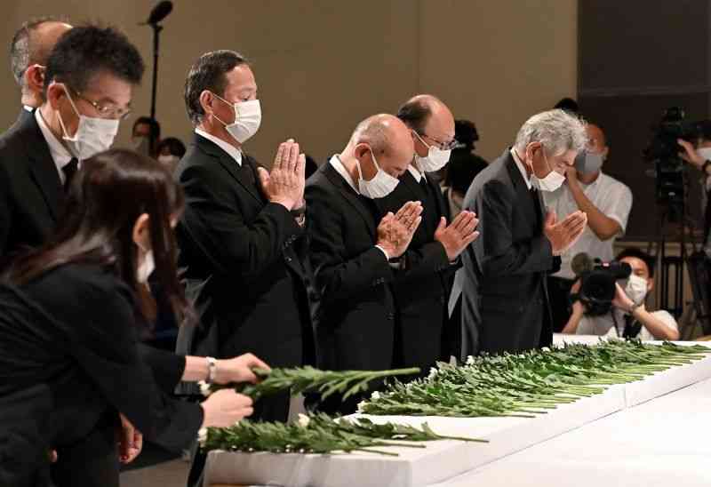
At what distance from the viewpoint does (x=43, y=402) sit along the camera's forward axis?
190 inches

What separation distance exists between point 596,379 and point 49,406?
10.3 ft

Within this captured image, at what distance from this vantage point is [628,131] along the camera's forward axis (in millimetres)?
19016

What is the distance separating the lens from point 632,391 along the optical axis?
25.3ft

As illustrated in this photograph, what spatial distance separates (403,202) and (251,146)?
11.4 meters

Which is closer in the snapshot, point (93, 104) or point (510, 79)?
point (93, 104)

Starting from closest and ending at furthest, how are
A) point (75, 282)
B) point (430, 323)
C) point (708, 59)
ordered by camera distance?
point (75, 282)
point (430, 323)
point (708, 59)

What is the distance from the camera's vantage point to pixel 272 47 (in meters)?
21.0

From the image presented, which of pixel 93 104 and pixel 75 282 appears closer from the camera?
pixel 75 282

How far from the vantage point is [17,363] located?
4.75m

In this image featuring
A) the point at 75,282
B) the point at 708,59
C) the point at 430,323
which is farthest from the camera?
the point at 708,59

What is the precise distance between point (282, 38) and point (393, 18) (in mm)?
1055

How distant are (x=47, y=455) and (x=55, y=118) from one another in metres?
1.20

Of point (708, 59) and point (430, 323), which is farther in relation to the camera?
point (708, 59)

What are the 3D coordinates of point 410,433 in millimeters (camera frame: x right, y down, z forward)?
(109, 380, 5797)

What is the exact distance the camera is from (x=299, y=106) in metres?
20.9

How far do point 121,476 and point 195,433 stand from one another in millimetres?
7047

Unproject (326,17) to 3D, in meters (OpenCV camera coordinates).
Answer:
(-0.21, -1.62, 20.73)

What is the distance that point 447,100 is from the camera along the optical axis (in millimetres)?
19797

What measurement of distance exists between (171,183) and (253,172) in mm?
3091

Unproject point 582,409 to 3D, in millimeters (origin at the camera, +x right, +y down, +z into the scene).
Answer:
(550, 402, 7023)

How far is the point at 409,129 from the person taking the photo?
9.77 metres

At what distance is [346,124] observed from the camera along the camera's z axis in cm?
2066
